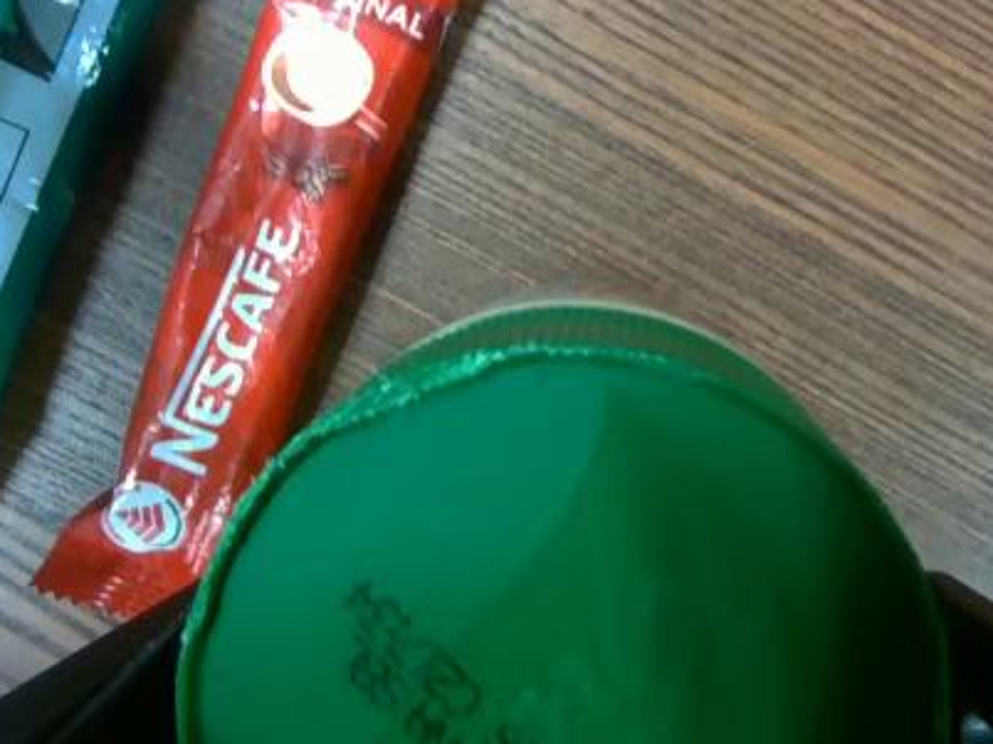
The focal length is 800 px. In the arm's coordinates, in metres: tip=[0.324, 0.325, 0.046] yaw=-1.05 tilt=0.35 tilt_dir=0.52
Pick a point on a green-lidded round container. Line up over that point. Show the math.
Green-lidded round container: pixel (569, 564)
Going straight down, the gripper lands at: (578, 611)
Gap right in the picture ≈ -0.001 m
Gap up in the picture ≈ 0.017 m
Picture right, in the arm's axes = (cos(yaw), sin(yaw)) = (cos(-1.05), sin(-1.05)) = (0.498, -0.867)
Picture up, in the arm's axes = (-sin(yaw), cos(yaw)) = (0.867, 0.498)
Move = gap right × picture right + gap up × picture up = -0.001 × (0.498, -0.867) + 0.017 × (0.867, 0.498) = (0.014, 0.009) m
New position = tip + move = (0.324, 0.325) + (0.014, 0.009) = (0.338, 0.334) m
Distance to move = √(0.014² + 0.009²) = 0.017 m
Already lined up (within 0.02 m)? 0.017 < 0.02, so yes
